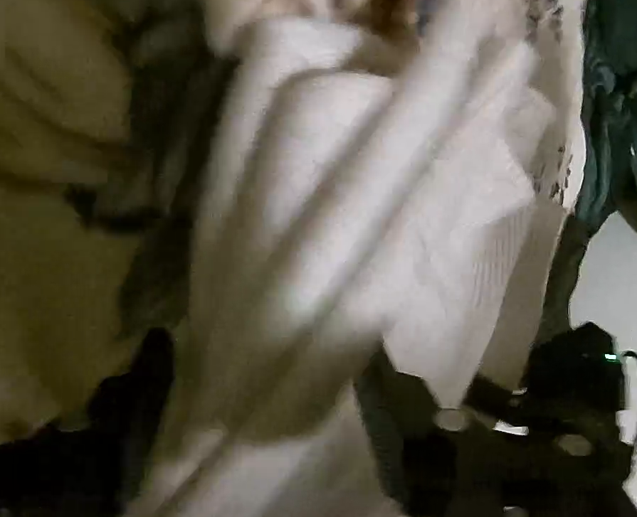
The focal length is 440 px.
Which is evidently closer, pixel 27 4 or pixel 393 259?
pixel 27 4

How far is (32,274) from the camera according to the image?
0.315 feet

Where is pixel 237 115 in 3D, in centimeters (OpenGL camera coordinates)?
(-2.1, 3.9, -11.2)

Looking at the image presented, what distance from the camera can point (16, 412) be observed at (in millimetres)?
102

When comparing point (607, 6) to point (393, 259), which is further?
point (607, 6)

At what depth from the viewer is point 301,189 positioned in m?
0.114

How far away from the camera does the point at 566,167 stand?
0.511 meters

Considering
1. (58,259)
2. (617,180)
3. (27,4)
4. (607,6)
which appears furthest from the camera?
(617,180)

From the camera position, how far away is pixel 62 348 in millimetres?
108

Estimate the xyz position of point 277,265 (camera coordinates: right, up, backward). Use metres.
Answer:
(-0.011, -0.002, -0.112)

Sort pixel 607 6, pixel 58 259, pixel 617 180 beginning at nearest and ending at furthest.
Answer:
pixel 58 259
pixel 607 6
pixel 617 180

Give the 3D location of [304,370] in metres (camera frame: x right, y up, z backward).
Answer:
(-0.003, -0.030, -0.114)

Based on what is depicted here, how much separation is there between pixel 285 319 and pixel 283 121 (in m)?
0.052

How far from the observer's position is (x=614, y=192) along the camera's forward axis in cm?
67.5

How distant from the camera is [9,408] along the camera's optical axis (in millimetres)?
100

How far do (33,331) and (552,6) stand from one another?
0.498 metres

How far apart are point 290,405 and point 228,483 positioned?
32mm

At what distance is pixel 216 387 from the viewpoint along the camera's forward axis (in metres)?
0.115

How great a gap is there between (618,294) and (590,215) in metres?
0.236

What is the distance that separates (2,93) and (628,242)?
1.037 meters

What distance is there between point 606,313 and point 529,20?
68.1 centimetres

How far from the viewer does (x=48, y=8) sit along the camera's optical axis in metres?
0.076
